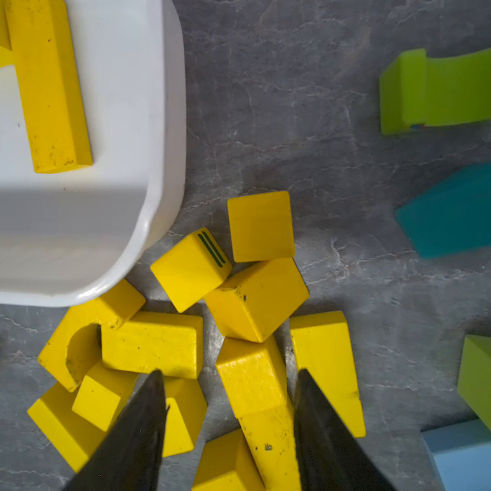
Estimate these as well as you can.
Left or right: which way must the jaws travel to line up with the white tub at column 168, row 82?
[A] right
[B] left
B

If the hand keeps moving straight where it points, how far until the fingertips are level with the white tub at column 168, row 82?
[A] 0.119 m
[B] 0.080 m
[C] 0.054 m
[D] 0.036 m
C

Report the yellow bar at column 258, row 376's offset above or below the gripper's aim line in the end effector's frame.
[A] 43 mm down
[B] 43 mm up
A

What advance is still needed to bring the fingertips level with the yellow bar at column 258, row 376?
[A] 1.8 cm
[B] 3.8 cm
B

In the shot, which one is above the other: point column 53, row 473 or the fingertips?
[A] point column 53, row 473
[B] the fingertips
B

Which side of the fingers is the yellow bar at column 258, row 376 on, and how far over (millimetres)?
15 mm right

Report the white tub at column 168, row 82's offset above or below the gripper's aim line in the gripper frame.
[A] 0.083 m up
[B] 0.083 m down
A

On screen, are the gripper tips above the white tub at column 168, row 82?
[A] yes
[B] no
B

